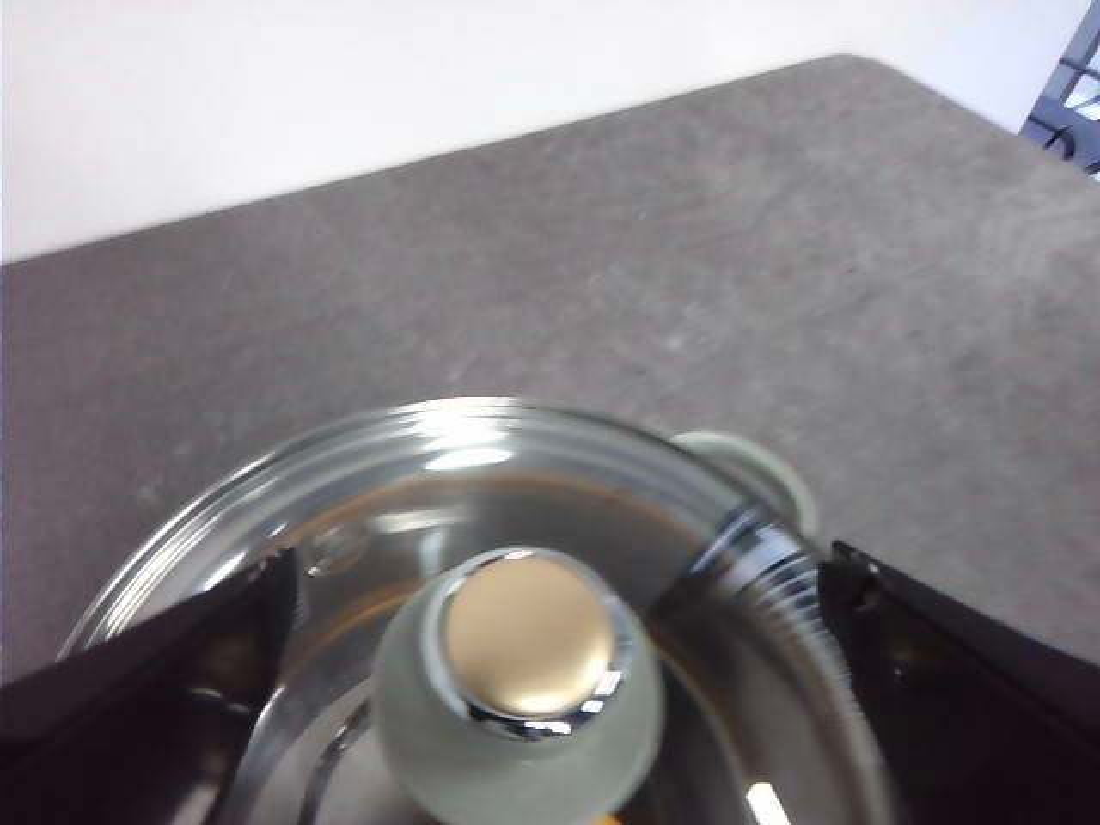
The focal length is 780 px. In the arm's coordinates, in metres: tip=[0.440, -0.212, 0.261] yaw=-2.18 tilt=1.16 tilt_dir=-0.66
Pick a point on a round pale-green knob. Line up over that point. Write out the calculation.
Round pale-green knob: at (519, 690)
Where the gripper would land: (539, 709)
Offset right in the image ≈ -0.004 m
Offset up in the image ≈ 0.004 m
Image right, in the arm's axes = (cos(yaw), sin(yaw)) = (cos(-2.18), sin(-2.18)) = (-0.572, -0.820)
Image up, in the arm's axes = (-sin(yaw), cos(yaw)) = (0.820, -0.572)
Move = offset right × image right + offset up × image up = -0.004 × (-0.572, -0.820) + 0.004 × (0.820, -0.572) = (0.006, 0.001) m
Goal = tip + move = (0.440, -0.212) + (0.006, 0.001) = (0.446, -0.211) m
Length of the move = √(0.006² + 0.001²) = 0.006 m
Lined up before moving (within 0.02 m)? 0.006 < 0.02, so yes
